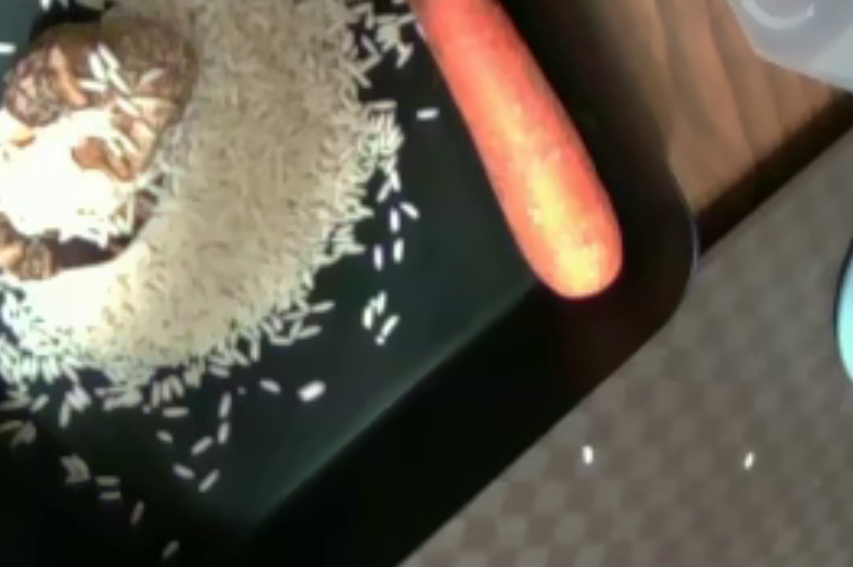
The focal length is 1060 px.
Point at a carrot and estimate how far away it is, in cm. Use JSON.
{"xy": [542, 167], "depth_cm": 28.8}
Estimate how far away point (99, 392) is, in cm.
27.1
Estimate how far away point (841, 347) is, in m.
0.407
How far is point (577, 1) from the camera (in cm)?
26.5
